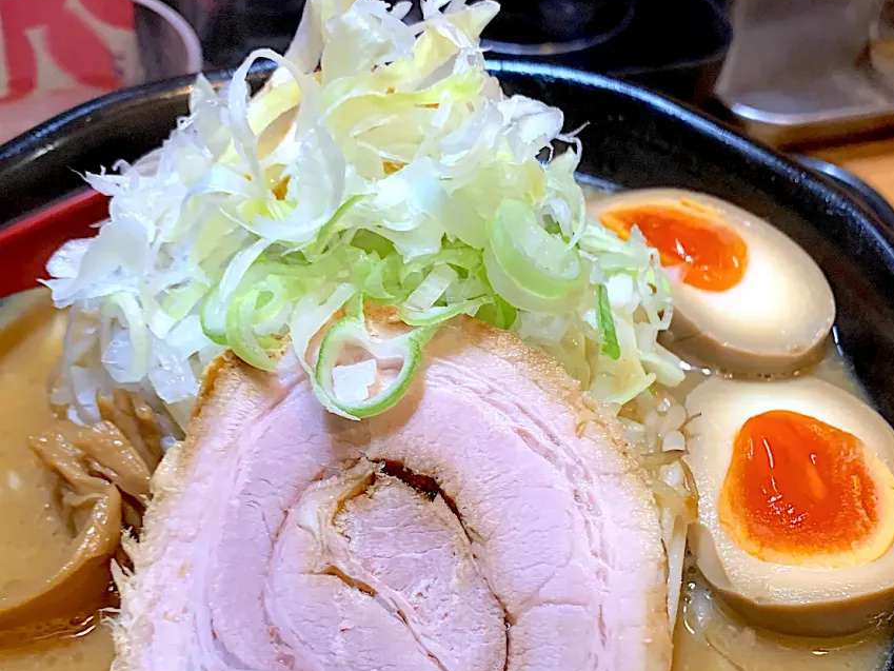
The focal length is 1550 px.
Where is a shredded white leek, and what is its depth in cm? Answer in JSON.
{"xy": [356, 217], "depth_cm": 25.0}
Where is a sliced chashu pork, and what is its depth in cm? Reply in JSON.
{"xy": [403, 608], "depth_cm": 24.6}
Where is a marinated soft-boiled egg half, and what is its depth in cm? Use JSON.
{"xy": [800, 504], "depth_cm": 27.3}
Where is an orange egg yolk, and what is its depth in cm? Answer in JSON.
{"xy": [808, 493], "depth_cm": 27.5}
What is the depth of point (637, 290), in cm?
27.7
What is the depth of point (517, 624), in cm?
24.7
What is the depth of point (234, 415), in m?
0.252
